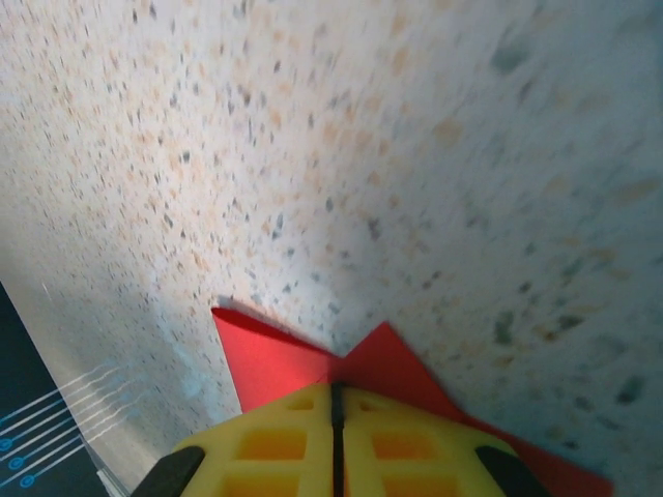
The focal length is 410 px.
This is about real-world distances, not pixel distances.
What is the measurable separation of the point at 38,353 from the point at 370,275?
71.1 cm

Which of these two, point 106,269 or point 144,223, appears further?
point 106,269

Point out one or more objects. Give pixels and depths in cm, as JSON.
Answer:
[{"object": "paper", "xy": [270, 357], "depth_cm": 10.6}]

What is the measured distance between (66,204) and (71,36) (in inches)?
3.78

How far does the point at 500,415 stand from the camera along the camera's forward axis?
66mm

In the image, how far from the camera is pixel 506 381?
62 mm

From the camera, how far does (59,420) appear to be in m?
0.647

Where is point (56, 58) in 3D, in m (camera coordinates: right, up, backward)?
(-0.089, 0.063, -0.130)

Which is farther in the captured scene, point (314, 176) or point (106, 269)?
point (106, 269)

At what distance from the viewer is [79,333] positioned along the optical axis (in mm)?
304

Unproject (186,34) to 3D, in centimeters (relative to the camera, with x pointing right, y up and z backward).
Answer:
(-2.9, 4.4, -8.1)

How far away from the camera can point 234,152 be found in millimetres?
86

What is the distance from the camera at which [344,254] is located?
0.248 feet

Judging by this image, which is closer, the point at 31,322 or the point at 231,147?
the point at 231,147

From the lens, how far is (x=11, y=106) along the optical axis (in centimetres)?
18.6

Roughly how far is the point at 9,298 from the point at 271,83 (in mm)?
696

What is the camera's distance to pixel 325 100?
2.54 inches

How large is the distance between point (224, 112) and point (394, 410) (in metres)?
0.068
